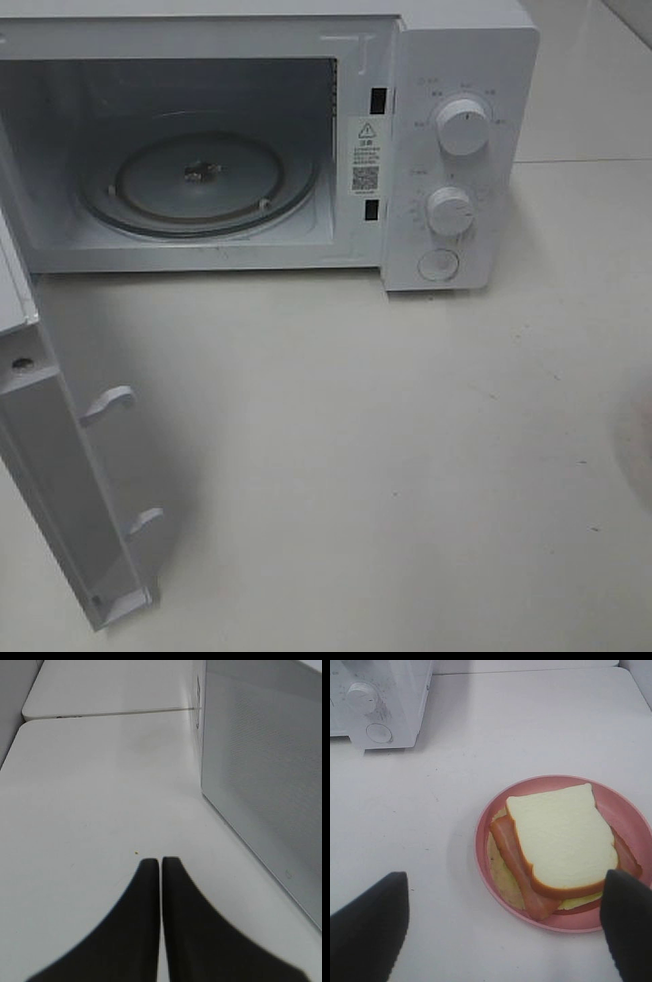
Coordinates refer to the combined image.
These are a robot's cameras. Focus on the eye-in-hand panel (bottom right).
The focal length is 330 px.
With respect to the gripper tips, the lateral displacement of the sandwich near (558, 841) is 6 centimeters to the right.
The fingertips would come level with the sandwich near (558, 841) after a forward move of 22 centimeters.
